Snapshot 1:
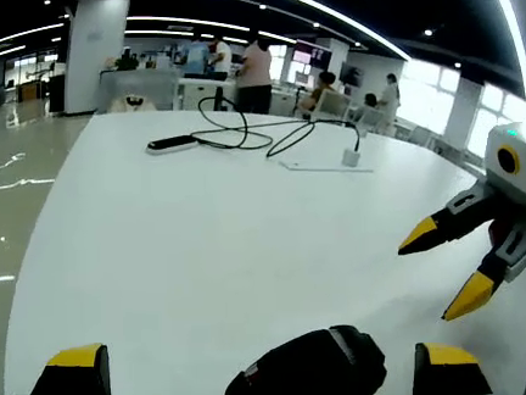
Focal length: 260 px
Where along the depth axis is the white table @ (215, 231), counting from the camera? 30.3 centimetres.
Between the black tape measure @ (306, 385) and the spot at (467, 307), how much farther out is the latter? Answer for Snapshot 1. 5.5 centimetres.
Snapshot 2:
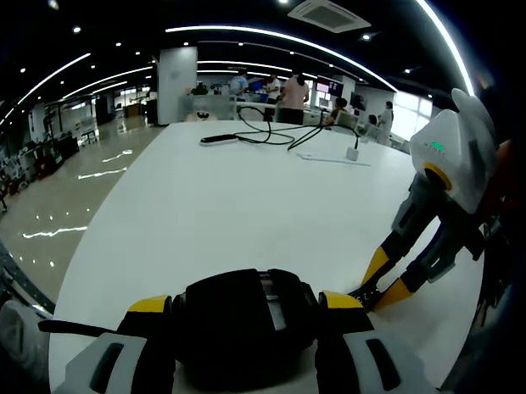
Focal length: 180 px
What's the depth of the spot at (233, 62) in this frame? 475.1 centimetres.
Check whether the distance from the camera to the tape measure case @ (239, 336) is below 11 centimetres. Yes.
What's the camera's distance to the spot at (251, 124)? 80.7 centimetres.
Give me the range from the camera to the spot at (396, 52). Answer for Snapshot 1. 468.9 centimetres.
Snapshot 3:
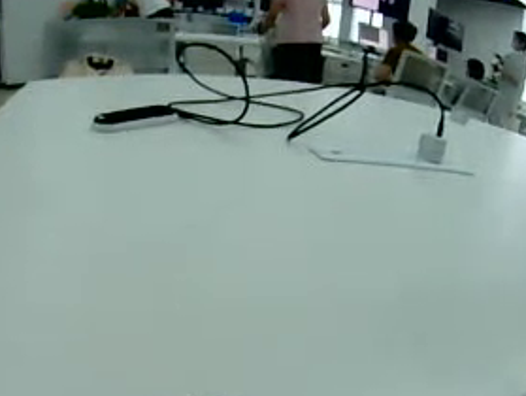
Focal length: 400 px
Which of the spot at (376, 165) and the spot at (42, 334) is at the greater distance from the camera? The spot at (376, 165).
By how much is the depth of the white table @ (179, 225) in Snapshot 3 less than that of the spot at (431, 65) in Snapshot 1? 382.3 centimetres.
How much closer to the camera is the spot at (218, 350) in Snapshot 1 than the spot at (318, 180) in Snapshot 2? 19.6 centimetres.
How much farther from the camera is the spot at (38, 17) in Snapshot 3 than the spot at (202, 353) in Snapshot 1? 368.7 centimetres.
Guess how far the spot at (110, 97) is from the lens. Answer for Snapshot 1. 142.3 centimetres.
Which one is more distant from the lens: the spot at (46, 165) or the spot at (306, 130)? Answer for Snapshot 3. The spot at (306, 130).
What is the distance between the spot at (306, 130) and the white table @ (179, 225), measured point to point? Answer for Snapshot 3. 33.4 centimetres.
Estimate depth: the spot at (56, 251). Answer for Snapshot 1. 20.9 centimetres.
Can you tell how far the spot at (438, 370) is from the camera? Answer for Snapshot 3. 20.3 centimetres.
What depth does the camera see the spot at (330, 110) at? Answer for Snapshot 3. 75.0 centimetres.
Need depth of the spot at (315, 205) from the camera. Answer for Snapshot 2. 28.3 centimetres.
